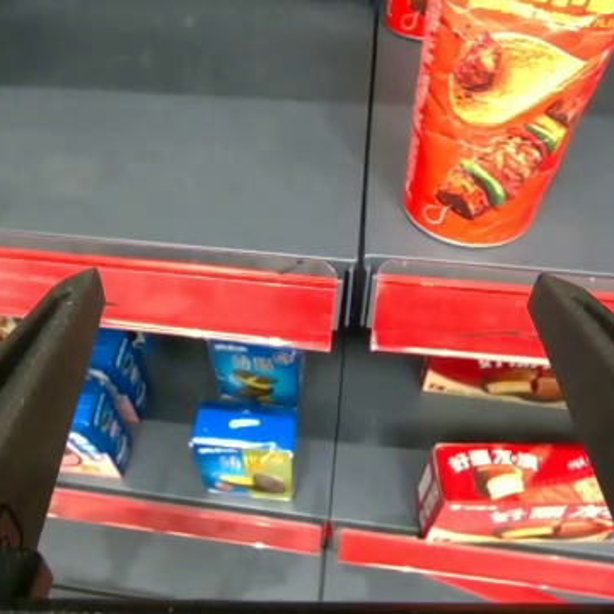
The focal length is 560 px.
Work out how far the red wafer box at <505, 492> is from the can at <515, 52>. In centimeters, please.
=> 40.2cm
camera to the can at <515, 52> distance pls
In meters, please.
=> 0.197m
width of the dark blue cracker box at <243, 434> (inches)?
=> 3.6in
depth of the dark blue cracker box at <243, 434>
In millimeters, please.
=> 497mm
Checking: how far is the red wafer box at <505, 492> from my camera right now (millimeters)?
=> 486mm
